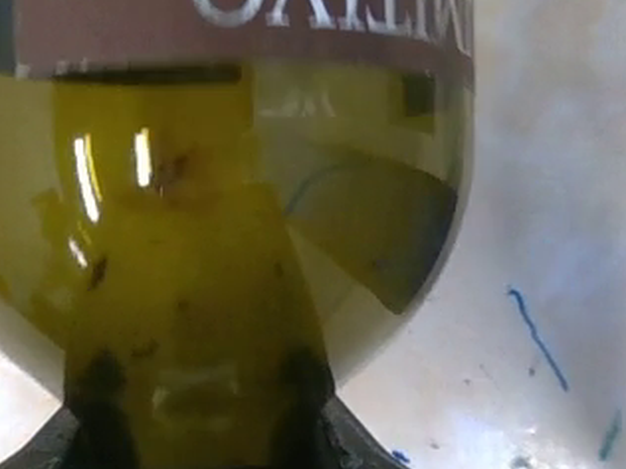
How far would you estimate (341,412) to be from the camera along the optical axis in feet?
0.41

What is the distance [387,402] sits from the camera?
18.8 cm

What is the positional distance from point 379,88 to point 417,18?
0.033 feet

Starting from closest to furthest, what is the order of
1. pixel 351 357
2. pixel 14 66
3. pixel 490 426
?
pixel 14 66
pixel 351 357
pixel 490 426

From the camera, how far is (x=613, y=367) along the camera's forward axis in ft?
0.61

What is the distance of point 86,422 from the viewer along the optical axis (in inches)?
4.44

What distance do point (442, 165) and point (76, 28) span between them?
50 mm

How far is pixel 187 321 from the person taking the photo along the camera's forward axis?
0.10 meters

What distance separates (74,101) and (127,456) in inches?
1.85

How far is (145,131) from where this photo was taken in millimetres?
91

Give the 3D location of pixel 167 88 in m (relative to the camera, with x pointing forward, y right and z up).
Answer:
(0.090, -0.015, 0.015)

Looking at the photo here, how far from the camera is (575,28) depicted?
190 millimetres

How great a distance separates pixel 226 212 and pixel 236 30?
0.77 inches

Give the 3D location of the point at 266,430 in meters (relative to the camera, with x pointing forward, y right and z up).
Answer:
(0.111, -0.006, -0.026)

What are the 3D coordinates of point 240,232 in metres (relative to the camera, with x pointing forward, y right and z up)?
(0.096, -0.008, 0.000)

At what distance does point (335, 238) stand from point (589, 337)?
104mm

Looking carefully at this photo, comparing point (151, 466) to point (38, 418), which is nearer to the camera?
point (151, 466)

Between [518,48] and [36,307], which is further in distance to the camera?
[518,48]

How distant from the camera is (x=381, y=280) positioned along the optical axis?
11.0 centimetres

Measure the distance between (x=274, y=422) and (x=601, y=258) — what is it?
0.337 ft

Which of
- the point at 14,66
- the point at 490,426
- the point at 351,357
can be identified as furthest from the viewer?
the point at 490,426

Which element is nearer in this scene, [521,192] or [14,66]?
[14,66]

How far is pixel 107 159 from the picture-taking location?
0.300 ft
